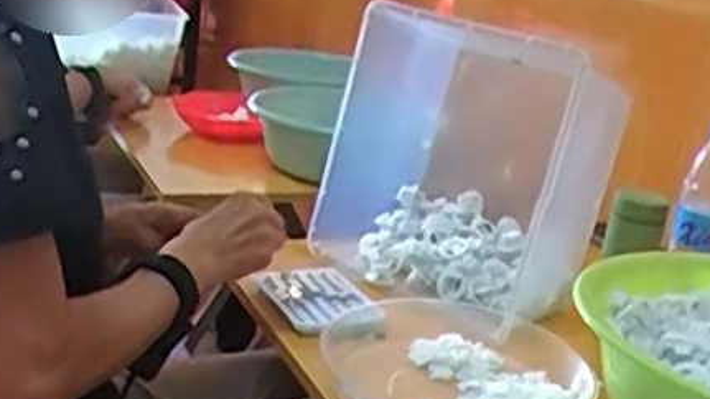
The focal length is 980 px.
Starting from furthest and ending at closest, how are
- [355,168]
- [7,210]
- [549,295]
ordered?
1. [355,168]
2. [549,295]
3. [7,210]

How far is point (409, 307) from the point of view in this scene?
0.864 metres

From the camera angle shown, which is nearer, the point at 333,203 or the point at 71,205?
the point at 71,205

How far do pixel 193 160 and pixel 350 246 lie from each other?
12.03 inches

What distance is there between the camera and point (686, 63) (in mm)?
1049

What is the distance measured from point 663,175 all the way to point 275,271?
505 mm

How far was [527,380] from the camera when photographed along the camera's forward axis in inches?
31.74

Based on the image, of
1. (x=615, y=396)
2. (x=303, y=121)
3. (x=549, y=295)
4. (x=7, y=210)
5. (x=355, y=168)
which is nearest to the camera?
(x=7, y=210)

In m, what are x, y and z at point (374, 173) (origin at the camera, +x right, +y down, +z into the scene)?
(0.021, -0.026, 1.013)

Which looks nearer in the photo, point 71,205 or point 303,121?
point 71,205

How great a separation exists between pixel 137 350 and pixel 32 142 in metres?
0.202

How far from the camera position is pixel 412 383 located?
31.59 inches

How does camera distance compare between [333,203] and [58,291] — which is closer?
[58,291]

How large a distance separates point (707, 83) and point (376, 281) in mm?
414

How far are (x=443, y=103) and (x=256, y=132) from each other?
320 mm

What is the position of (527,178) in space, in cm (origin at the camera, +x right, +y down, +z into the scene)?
(17.3, -2.1, 97.2)

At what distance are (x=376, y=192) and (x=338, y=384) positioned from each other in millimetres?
298

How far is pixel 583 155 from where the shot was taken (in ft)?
2.721

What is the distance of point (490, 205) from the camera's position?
98.7cm

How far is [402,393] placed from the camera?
788 mm

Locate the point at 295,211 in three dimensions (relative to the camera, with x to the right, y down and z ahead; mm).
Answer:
(-78, 16, 1288)

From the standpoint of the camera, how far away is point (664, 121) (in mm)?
1107

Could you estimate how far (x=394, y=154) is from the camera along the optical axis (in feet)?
3.333
